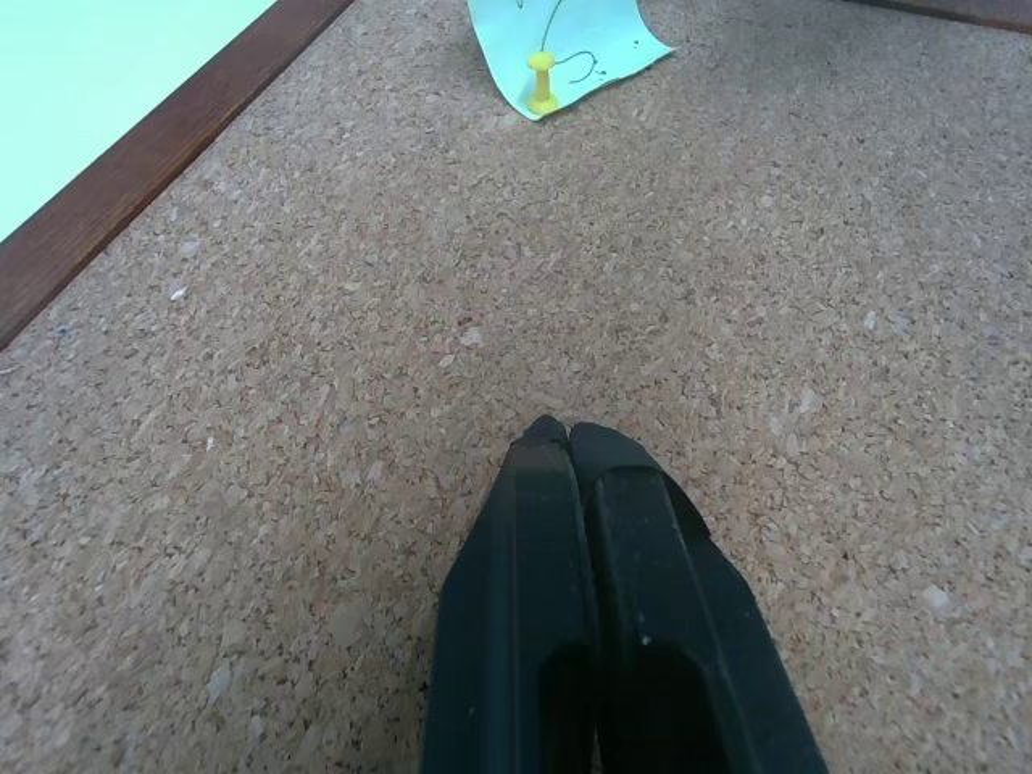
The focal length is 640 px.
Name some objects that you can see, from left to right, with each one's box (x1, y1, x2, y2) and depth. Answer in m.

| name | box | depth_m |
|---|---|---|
| light blue paper note | [468, 0, 672, 119] | 0.168 |
| yellow push pin | [529, 52, 560, 116] | 0.154 |

